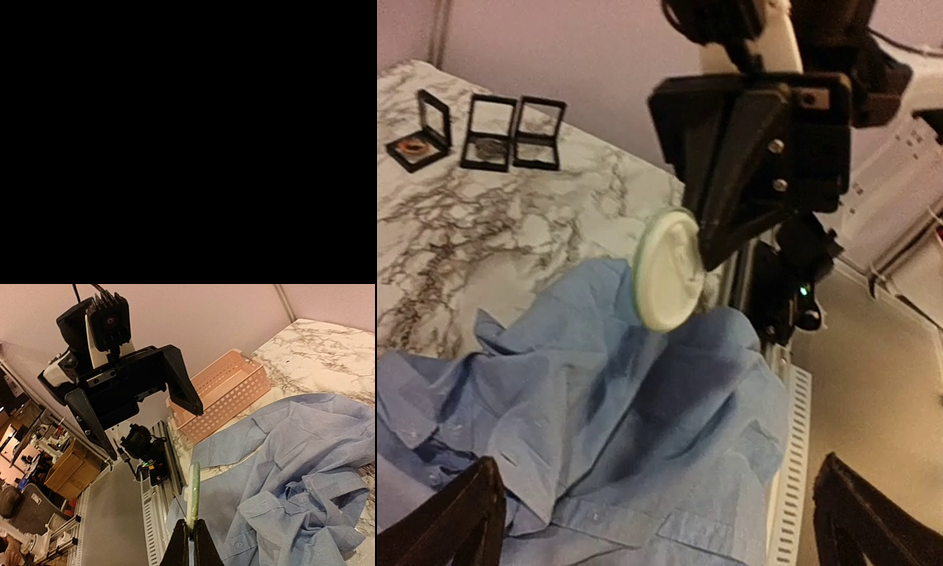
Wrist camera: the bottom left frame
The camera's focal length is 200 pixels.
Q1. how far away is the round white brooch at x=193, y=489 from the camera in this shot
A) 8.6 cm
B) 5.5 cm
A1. A

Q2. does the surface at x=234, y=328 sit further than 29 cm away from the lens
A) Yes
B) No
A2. A

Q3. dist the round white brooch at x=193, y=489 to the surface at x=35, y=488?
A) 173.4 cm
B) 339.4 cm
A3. A

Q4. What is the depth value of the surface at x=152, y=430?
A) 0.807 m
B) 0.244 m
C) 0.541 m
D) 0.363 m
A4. A

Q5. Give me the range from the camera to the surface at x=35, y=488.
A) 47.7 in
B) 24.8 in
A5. A

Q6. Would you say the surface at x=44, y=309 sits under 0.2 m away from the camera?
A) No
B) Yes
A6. A

